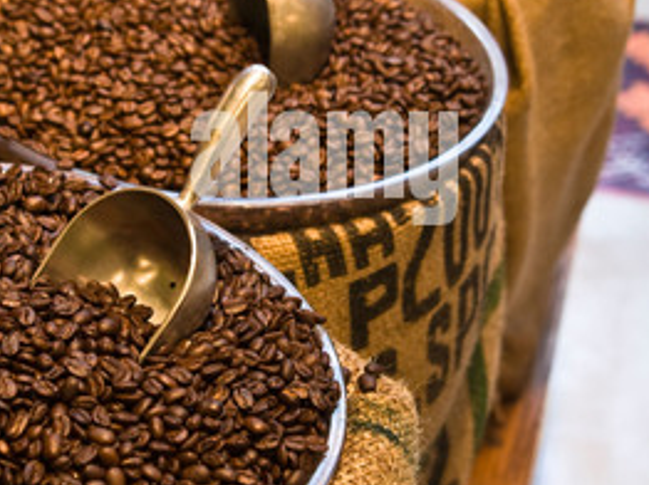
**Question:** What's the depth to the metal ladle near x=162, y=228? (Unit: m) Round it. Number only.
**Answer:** 1.4

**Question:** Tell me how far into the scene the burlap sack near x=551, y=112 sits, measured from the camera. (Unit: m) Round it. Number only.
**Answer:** 1.9

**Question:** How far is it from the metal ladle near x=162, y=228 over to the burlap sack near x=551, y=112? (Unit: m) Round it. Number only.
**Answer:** 0.6

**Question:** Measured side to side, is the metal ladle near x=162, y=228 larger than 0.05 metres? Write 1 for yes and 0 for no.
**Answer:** 1

